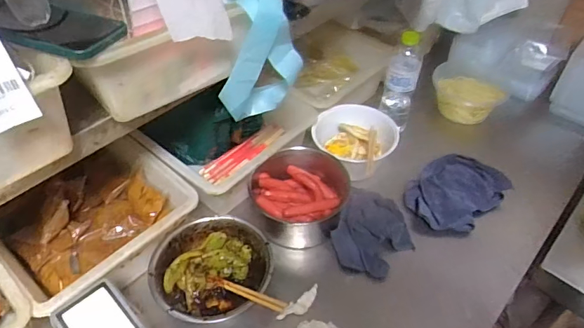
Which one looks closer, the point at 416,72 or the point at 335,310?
the point at 335,310

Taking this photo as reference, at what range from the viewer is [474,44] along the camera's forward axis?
109.0cm

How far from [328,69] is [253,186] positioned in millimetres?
443

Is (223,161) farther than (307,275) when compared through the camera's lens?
Yes

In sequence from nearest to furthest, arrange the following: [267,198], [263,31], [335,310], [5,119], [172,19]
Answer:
1. [5,119]
2. [172,19]
3. [263,31]
4. [335,310]
5. [267,198]

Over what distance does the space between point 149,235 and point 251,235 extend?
0.547 ft

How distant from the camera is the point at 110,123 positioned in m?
0.555

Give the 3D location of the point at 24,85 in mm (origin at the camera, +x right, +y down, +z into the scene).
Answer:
(-241, -71, 398)

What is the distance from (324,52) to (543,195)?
0.610 meters

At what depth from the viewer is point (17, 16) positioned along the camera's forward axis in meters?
0.422

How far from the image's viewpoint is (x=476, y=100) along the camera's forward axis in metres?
0.967

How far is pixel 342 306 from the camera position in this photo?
709 mm

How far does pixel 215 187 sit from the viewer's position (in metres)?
0.735

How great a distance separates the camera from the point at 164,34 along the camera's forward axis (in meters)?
0.481

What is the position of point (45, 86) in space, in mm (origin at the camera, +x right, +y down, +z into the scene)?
(-231, -72, 412)

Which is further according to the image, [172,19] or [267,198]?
[267,198]

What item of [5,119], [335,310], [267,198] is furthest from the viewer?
[267,198]

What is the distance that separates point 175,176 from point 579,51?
89.8cm

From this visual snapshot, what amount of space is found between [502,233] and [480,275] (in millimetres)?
97

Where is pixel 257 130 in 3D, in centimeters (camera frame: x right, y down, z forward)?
(-7.0, -7.0, 90.7)

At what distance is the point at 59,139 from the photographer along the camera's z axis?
0.482m

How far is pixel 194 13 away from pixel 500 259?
641mm

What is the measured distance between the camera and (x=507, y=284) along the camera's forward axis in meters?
0.752
